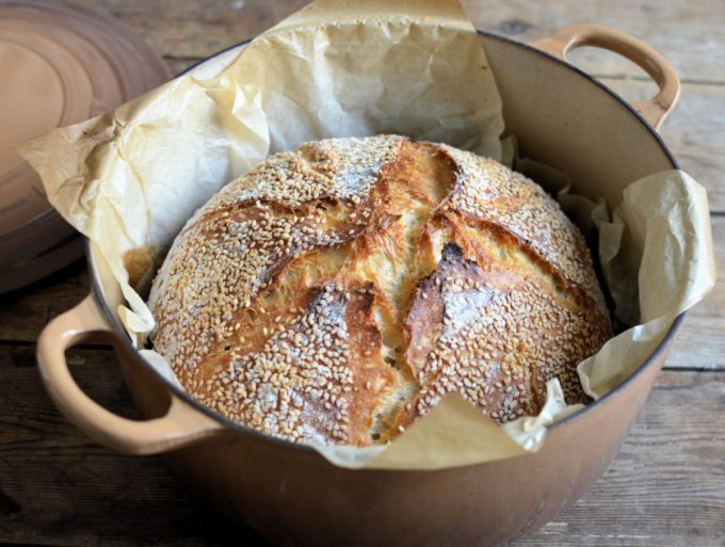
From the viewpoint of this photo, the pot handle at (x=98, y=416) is 49.5 centimeters away.
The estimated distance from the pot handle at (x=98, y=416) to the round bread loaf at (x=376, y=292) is 13.9 centimeters.
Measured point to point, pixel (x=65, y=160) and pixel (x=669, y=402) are 31.9 centimeters apart.
